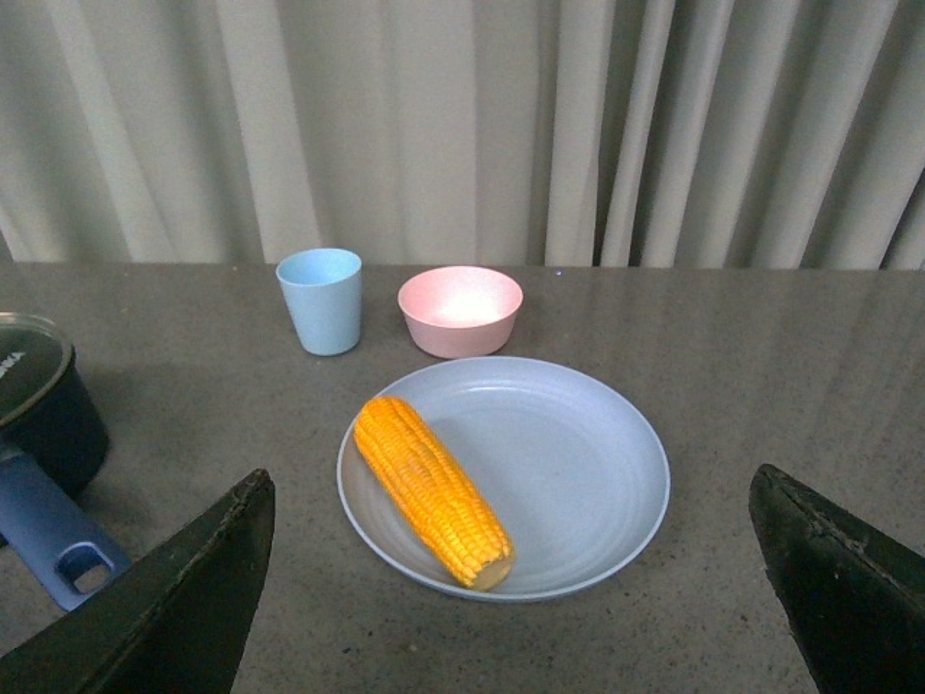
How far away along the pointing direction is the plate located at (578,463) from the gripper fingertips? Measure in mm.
252 mm
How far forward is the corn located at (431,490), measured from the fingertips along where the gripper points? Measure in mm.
182 mm
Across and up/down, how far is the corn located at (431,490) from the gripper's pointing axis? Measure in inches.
Left 1.1 in and down 6.9 in
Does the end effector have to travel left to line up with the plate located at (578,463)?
No
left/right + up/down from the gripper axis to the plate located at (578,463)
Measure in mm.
Right 77 mm and down 213 mm
